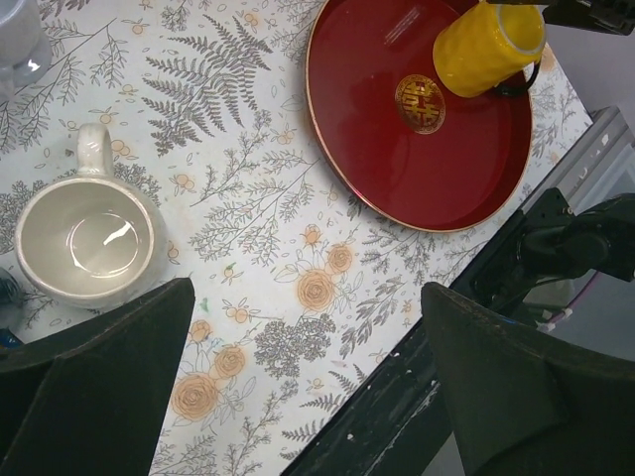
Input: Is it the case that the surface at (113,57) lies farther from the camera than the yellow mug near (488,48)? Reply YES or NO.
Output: NO
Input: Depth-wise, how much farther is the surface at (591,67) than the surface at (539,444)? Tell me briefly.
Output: 490 millimeters more distance.
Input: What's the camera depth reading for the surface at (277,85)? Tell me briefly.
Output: Approximately 388 millimeters.
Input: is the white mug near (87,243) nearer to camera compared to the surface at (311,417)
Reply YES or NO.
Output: YES
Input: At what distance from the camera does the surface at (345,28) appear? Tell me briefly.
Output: 417 millimeters or so.
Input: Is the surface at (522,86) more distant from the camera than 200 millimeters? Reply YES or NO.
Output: YES
